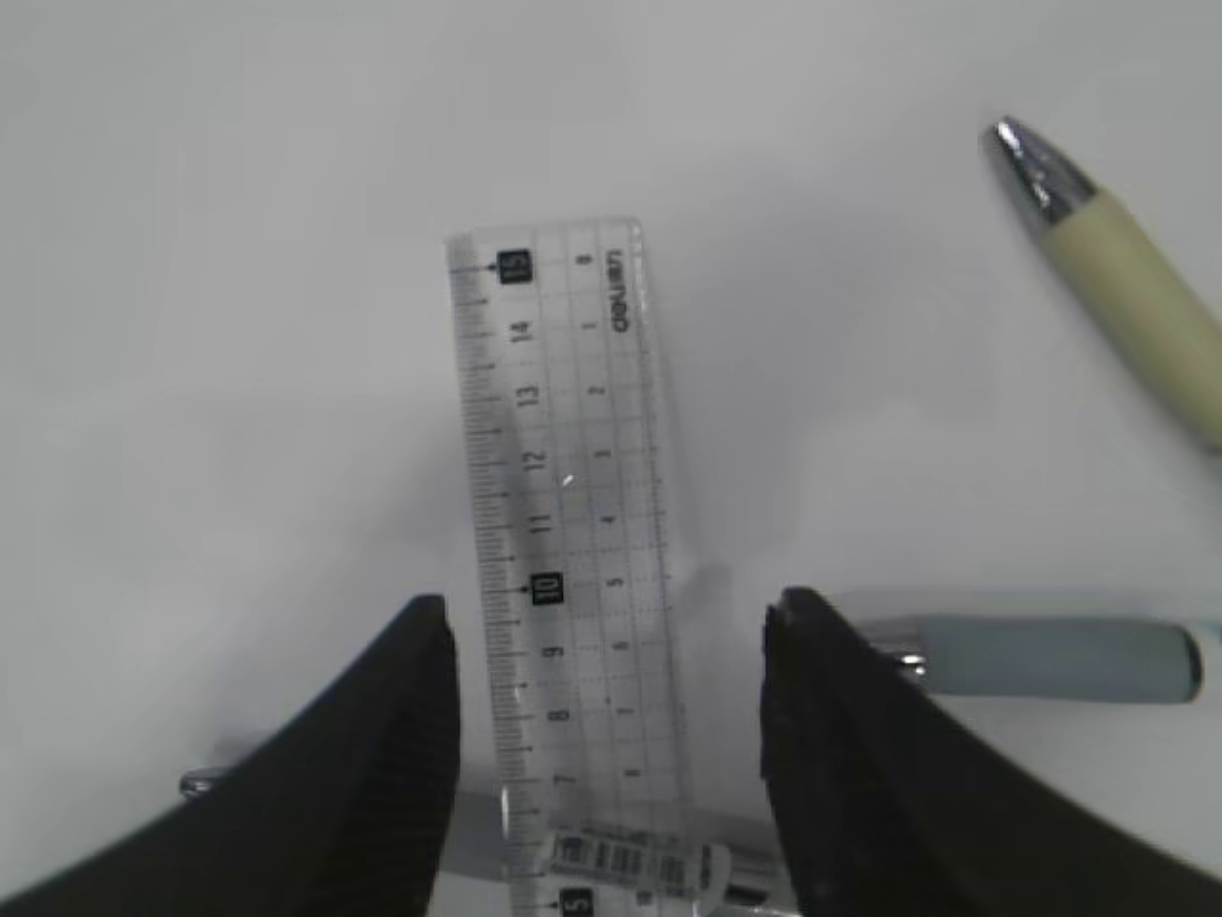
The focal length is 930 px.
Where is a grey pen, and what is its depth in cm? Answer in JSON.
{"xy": [1041, 656], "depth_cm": 14.0}
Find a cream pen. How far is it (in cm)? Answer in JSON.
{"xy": [1127, 287], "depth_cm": 13.1}
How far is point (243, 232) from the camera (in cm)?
14.8
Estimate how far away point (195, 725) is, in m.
0.160
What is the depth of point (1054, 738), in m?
0.152
